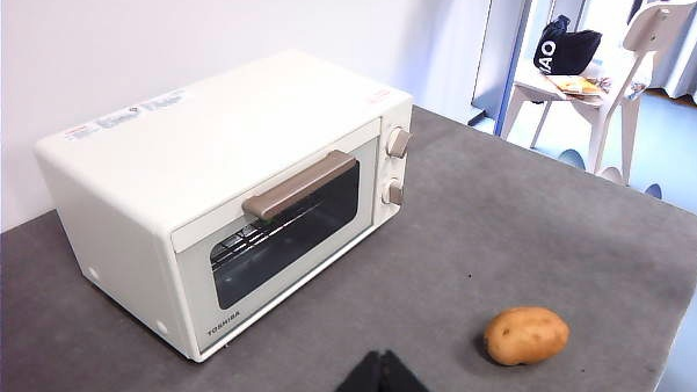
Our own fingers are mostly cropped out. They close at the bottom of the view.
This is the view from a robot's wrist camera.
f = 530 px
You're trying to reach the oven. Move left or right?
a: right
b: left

b

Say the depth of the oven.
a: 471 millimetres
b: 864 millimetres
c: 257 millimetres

a

